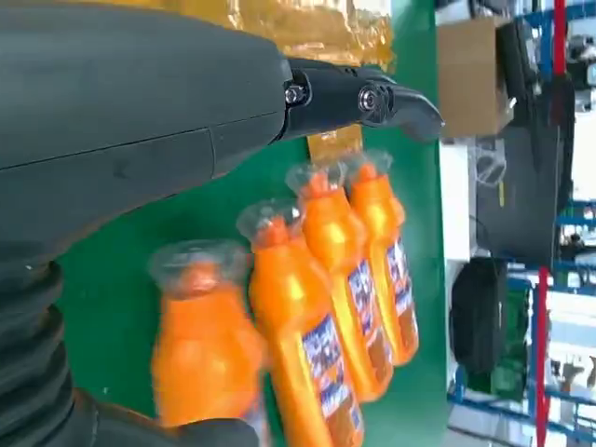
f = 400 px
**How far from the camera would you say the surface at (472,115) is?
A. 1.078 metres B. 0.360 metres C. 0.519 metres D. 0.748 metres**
D

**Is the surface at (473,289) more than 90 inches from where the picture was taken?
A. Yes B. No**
B

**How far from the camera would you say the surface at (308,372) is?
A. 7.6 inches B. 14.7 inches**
B

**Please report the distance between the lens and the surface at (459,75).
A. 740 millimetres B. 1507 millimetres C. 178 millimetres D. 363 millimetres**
A

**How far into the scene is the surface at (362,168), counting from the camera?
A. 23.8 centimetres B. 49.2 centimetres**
B

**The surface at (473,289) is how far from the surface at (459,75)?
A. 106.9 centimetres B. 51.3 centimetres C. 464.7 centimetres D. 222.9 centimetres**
B

